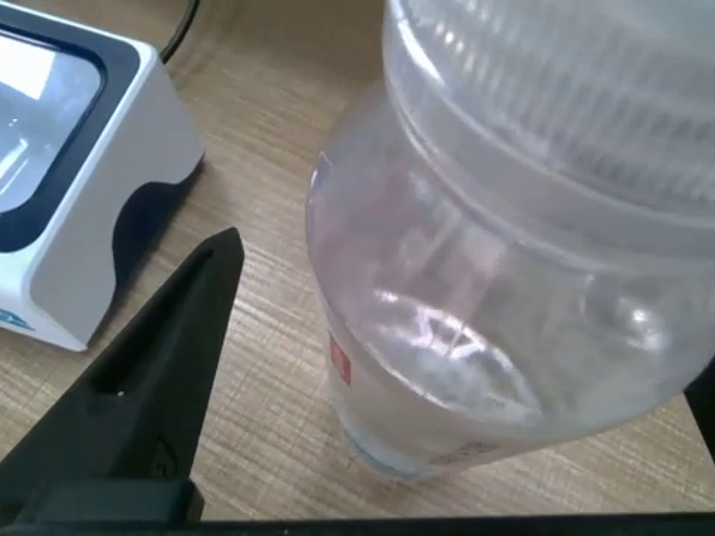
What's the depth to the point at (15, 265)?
Estimated at 6.7 inches.

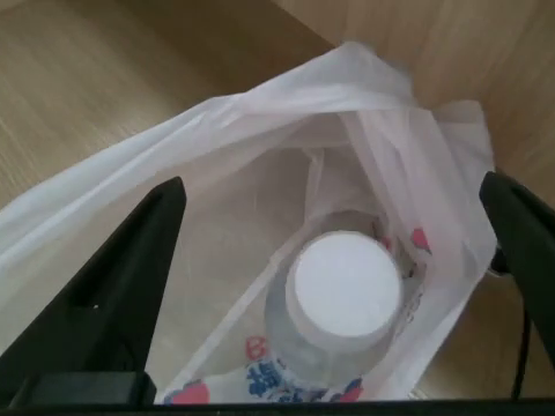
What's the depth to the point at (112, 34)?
Estimated at 15.2 inches.

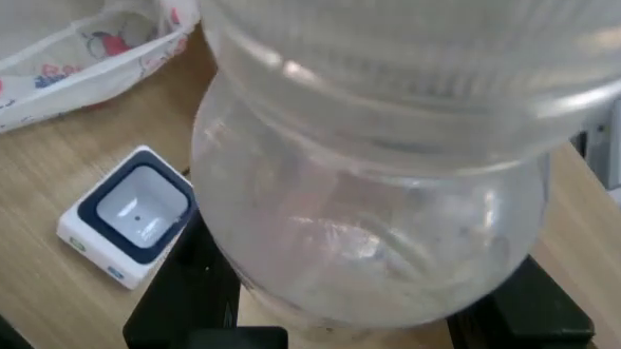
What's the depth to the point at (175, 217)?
Estimated at 14.1 inches.

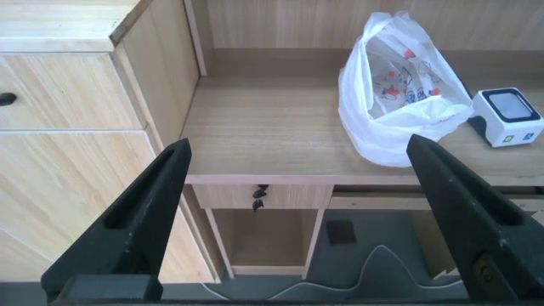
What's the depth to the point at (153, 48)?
Estimated at 15.7 inches.

